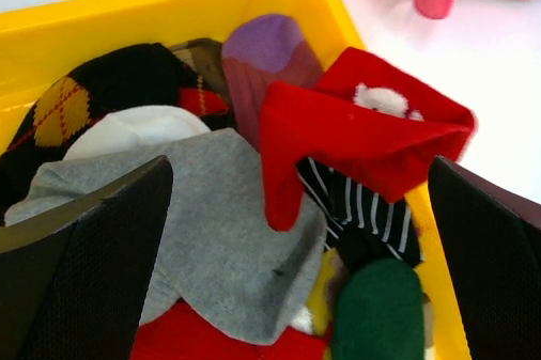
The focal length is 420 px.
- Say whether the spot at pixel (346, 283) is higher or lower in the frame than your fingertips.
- lower
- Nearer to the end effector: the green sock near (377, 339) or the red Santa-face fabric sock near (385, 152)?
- the red Santa-face fabric sock
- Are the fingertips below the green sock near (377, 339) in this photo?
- no
